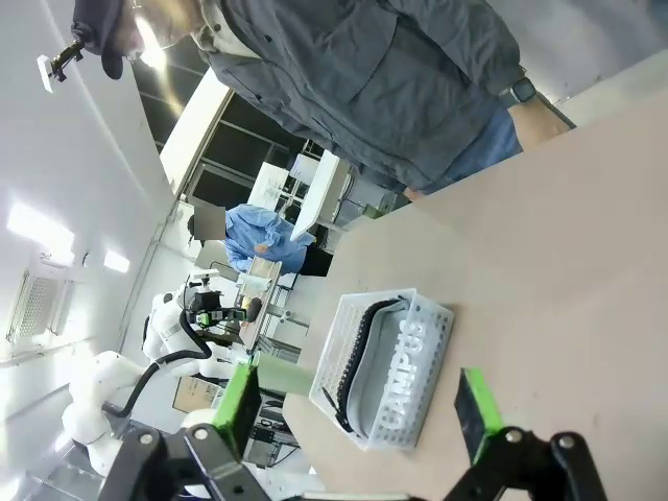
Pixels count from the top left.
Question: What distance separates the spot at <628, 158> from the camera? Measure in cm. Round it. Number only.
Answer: 28

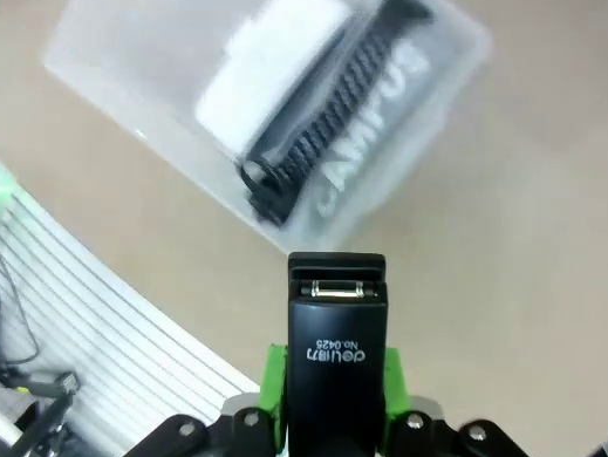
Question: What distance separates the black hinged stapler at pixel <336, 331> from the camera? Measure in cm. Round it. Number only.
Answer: 11

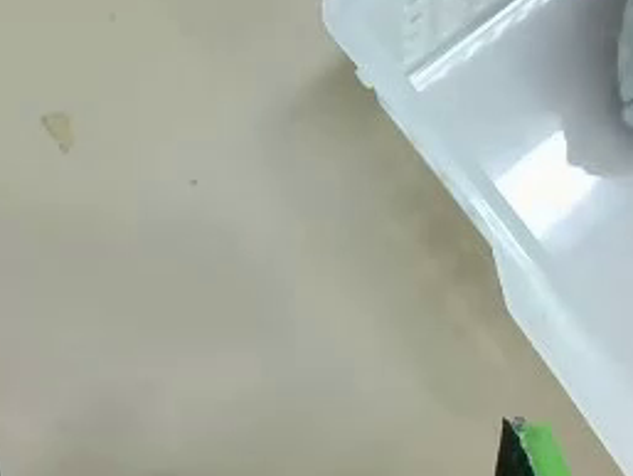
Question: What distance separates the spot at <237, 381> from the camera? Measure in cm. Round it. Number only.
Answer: 24

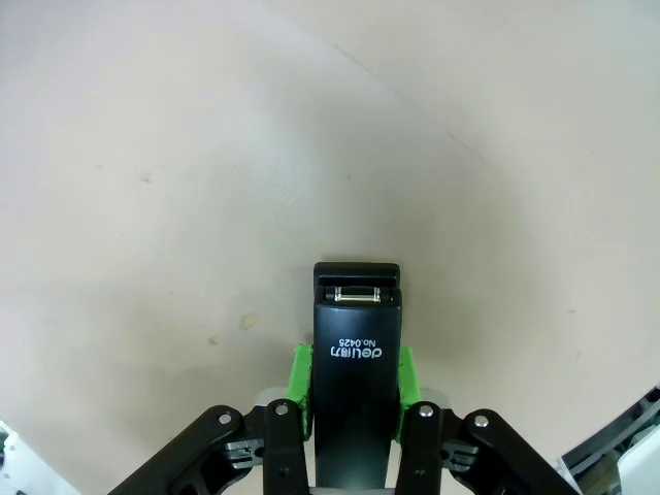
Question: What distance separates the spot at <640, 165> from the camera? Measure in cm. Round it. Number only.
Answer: 12

